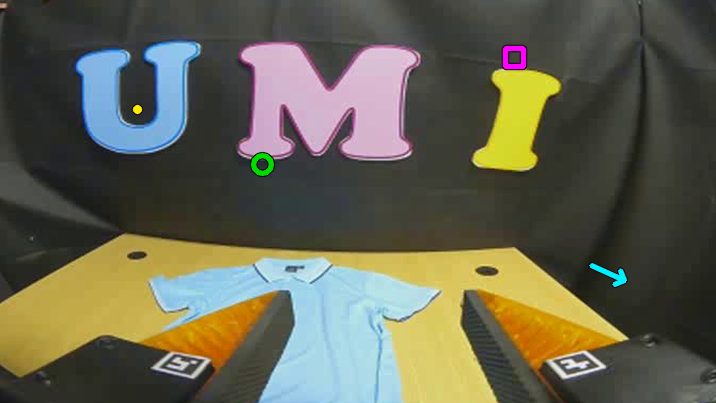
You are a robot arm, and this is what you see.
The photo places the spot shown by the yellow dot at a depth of 616 mm.
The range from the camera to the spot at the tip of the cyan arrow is 643 mm.
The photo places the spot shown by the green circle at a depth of 700 mm.
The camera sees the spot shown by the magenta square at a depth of 587 mm.
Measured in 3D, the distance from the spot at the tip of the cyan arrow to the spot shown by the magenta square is 763 mm.
